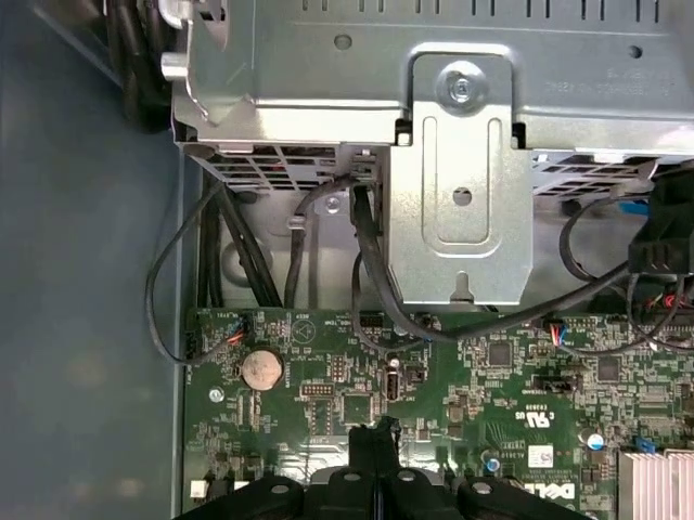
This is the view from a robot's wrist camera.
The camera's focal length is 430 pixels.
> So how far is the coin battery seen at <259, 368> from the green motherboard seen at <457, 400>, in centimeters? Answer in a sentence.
The direct distance between the coin battery seen at <259, 368> and the green motherboard seen at <457, 400> works out to 10.4 cm.
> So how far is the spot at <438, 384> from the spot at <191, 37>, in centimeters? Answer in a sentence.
The direct distance between the spot at <438, 384> and the spot at <191, 37> works out to 19.3 cm.
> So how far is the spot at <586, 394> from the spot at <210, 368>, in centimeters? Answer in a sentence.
The direct distance between the spot at <586, 394> and the spot at <210, 368> works out to 19.8 cm.
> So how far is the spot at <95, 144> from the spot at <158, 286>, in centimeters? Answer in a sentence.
The direct distance between the spot at <95, 144> and the spot at <158, 286> works out to 7.2 cm.
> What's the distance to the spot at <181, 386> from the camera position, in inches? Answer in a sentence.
The camera sees the spot at <181, 386> at a depth of 8.7 in.
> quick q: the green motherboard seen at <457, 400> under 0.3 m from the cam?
yes
